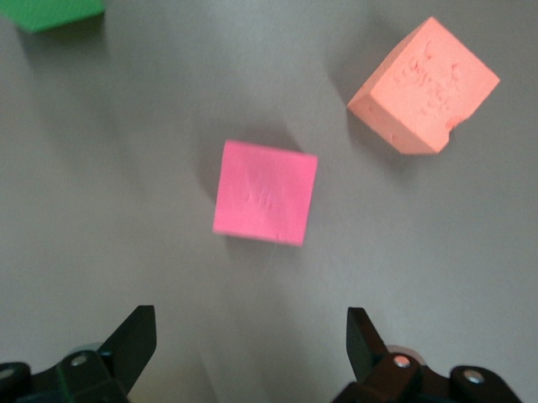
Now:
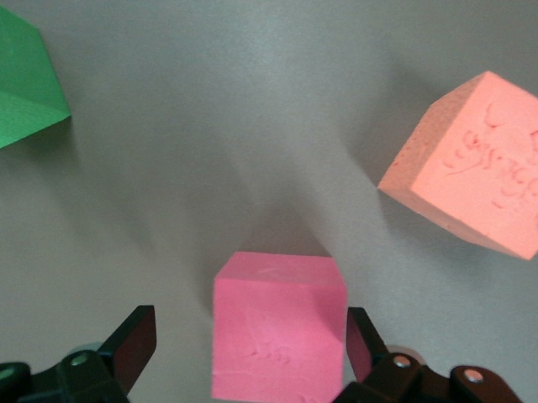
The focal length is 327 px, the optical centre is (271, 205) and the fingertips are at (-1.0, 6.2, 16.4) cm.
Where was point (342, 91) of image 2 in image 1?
[330, 27]
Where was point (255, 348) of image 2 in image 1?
[248, 194]
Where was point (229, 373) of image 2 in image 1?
[227, 211]
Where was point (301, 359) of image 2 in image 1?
[280, 205]
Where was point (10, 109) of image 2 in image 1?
out of view
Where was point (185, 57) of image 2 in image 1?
out of view
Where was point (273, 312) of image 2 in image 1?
[264, 171]
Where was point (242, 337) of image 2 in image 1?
[239, 187]
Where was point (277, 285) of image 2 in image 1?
[269, 152]
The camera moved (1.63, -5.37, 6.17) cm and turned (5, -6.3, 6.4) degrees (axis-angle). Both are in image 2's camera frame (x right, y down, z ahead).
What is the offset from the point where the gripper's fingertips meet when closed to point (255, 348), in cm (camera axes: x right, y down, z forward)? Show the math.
In image 1: (248, 194)
Lens distortion: small
Without the rotation = (248, 194) rotated by (-5, 6.3, -6.4) degrees = (284, 223)
Parallax in y = 223 - 348 = -125 px
Pixels from centre = 223 - 205 = 18 px
Depth = (focal length * move down - pixels from centre * move ahead) / parallax = (327 * (-5.37) - 18 * 6.17) / (-125) = (-1755.99 - 111.06) / (-125) = -1867.05 / (-125) = 14.9 cm
Right of the camera = (x - centre x) * depth / focal length = (255 - 271) * 14.9 / 327 = -0.7 cm
Down from the camera = (y - centre y) * depth / focal length = (348 - 205) * 14.9 / 327 = 6.5 cm
From the fingertips = (right, down, depth) - fingertips = (-0.7, 6.5, 14.9) - (-1.0, 6.2, 16.4) = (0.3, 0.3, -1.5) cm
Between the fingers? yes
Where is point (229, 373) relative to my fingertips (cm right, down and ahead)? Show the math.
In image 1: (227, 211)
Lens distortion: small
Without the rotation = (227, 211) rotated by (-5, 6.3, -6.4) degrees = (266, 242)
Parallax in y = 242 - 373 = -131 px
Pixels from centre = 242 - 205 = 37 px
Depth = (focal length * move down - pixels from centre * move ahead) / parallax = (327 * (-5.37) - 37 * 6.17) / (-131) = (-1755.99 - 228.29) / (-131) = -1984.28 / (-131) = 15.1 cm
Right of the camera = (x - centre x) * depth / focal length = (229 - 271) * 15.1 / 327 = -1.9 cm
Down from the camera = (y - centre y) * depth / focal length = (373 - 205) * 15.1 / 327 = 7.8 cm
From the fingertips = (right, down, depth) - fingertips = (-1.9, 7.8, 15.1) - (-1.0, 6.2, 16.4) = (-0.9, 1.6, -1.3) cm
Between the fingers? maybe
